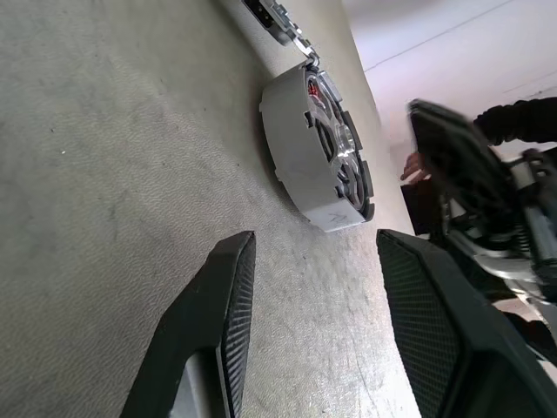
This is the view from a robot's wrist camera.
Pixel (229, 283) sits 75 mm from the camera.
Weighing pixel (75, 120) against pixel (378, 393) for camera distance, the nearer is pixel (75, 120).
The actual distance between pixel (106, 24) and pixel (359, 398) is close to 189 mm.
Between pixel (302, 69) and pixel (100, 122), the one that comes first in depth is pixel (100, 122).
Seen from the camera, pixel (106, 24) lies at a depth of 101 mm.
